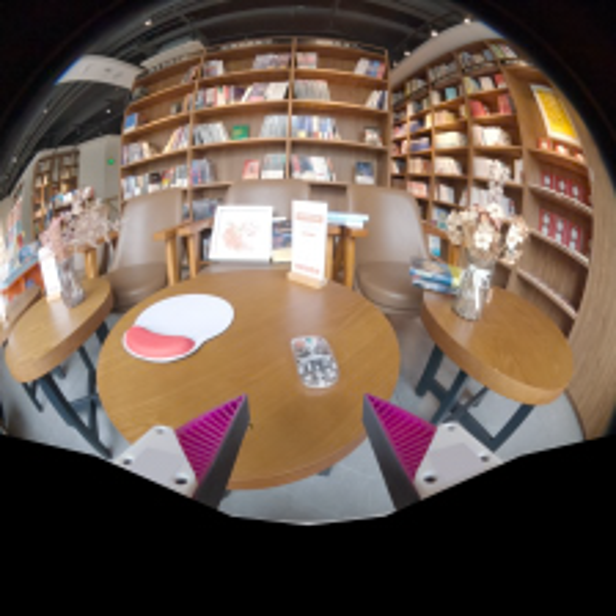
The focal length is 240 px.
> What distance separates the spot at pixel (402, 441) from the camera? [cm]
9.3 centimeters
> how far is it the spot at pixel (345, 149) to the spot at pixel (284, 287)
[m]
2.025 meters
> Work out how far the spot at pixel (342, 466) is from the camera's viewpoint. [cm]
67.8 centimeters
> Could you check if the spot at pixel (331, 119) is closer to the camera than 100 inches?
yes
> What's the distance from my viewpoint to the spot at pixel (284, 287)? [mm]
628 millimeters
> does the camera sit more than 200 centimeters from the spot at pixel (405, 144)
yes
